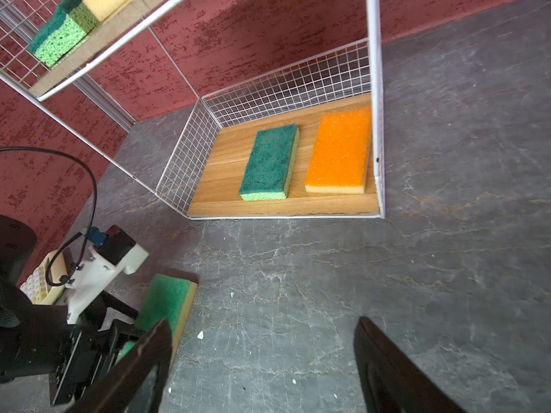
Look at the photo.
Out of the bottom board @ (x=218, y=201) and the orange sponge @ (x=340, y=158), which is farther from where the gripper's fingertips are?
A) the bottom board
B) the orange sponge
A
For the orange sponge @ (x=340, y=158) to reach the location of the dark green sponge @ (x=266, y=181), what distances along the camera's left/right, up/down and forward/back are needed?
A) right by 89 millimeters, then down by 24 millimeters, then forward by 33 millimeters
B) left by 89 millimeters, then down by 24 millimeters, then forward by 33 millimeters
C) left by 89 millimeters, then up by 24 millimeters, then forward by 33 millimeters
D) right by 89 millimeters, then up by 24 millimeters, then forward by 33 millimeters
B
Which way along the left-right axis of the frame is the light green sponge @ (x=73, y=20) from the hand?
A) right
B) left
B
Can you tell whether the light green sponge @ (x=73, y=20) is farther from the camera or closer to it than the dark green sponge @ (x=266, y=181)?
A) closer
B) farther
A
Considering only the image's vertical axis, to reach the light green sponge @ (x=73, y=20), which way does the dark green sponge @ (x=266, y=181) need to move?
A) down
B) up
B
